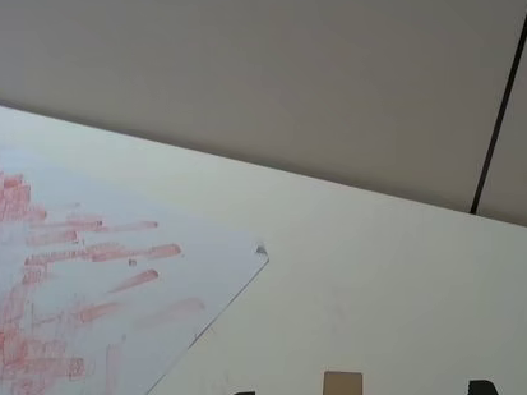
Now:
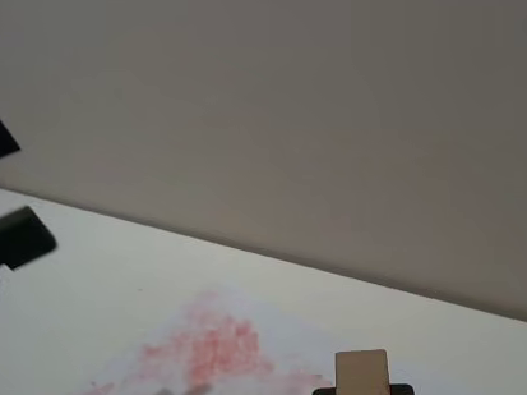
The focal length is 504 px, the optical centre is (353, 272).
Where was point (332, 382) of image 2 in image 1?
[112, 226]
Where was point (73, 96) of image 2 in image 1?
out of view
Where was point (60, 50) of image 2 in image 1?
out of view
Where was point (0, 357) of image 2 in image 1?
out of view
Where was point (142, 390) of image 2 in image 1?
out of view
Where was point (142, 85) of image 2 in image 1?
out of view
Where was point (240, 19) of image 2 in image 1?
out of view
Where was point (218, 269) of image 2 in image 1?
out of view
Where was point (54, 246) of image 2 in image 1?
out of view
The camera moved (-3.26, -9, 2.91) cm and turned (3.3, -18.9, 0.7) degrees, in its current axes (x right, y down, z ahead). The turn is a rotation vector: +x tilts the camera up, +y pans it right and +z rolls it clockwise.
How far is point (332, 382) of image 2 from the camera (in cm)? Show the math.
In image 1: (112, 226)
Lens distortion: small
With the camera's turn undone = (112, 226) rotated by (-3.3, 18.9, -0.7) degrees = (294, 260)
Shift in y = 260 - 382 = -122 px
Pixels from centre = 260 - 272 = -12 px
Depth = (focal length * move down - pixels from centre * move ahead) / shift = (504 * (-9) - (-12) * 2.91) / (-122) = (-4536 - (-34.92)) / (-122) = -4501.08 / (-122) = 36.9 cm
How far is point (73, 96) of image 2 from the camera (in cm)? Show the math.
In image 1: out of view, so can't triangulate
Estimated depth ~ 53.3 cm
